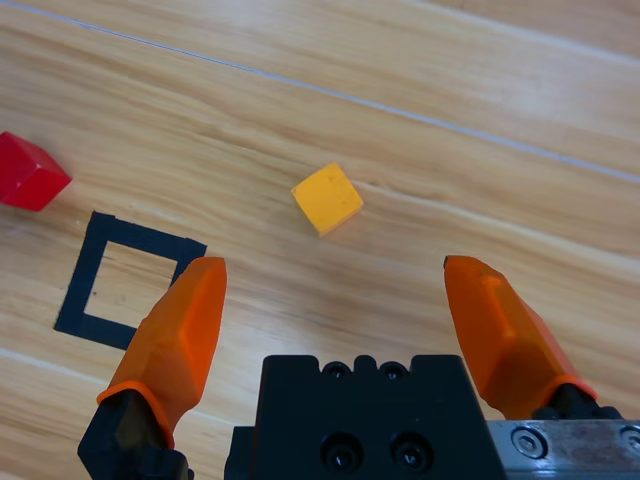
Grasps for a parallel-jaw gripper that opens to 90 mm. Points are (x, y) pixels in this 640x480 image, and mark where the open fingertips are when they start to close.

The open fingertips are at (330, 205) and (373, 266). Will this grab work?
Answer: No

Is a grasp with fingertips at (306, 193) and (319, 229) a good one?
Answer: No

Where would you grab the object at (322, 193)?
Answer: [[295, 226], [359, 183]]

